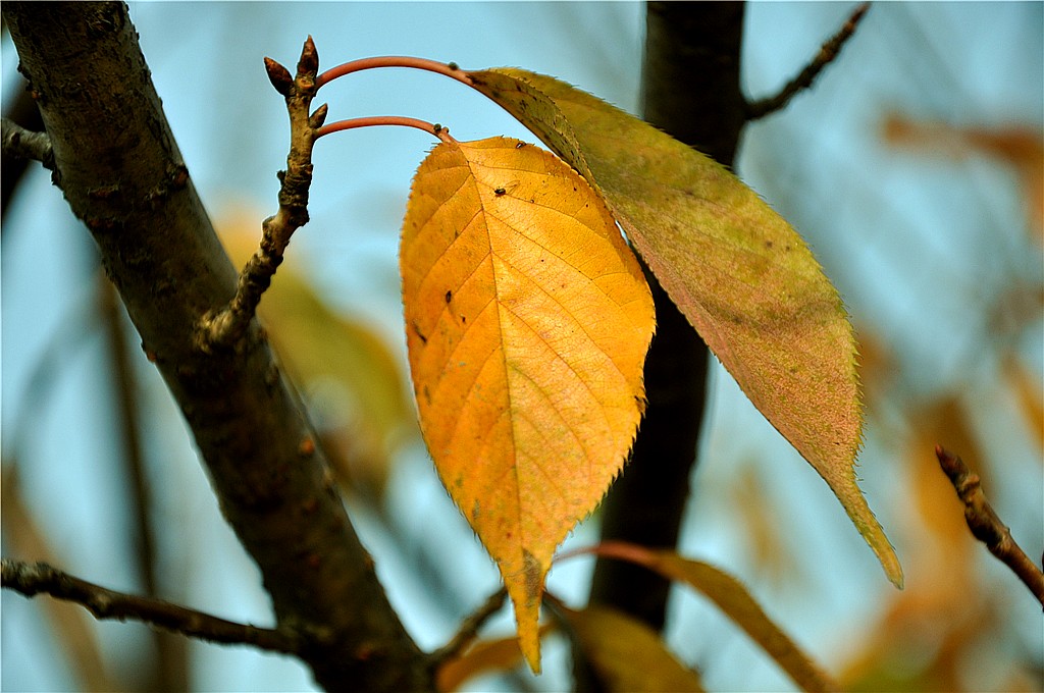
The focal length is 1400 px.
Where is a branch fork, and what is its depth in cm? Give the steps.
Pixel: (290, 203)
Edge pixels: (229, 347), (314, 43)
Apparent span = √((314 − 229)² + (347 − 43)²) = 316 px
Real span ≈ 5.1 cm
Depth = focal length × real span / apparent span = 1400 × 5.1 / 316 = 22.6 cm
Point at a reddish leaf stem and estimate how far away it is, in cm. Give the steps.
Pixel: (395, 63)
Edge pixels: (315, 81), (466, 72)
Apparent span = √((466 − 315)² + (81 − 72)²) = 151 px
Real span ≈ 2.6 cm
Depth = focal length × real span / apparent span = 1400 × 2.6 / 151 = 24.1 cm
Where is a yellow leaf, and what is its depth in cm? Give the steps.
Pixel: (520, 347)
Edge pixels: (504, 138), (536, 668)
Apparent span = √((536 − 504)² + (668 − 138)²) = 531 px
Real span ≈ 8.4 cm
Depth = focal length × real span / apparent span = 1400 × 8.4 / 531 = 22.1 cm
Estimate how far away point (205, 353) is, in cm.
26.1
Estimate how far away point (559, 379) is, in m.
0.217
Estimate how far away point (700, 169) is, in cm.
23.9
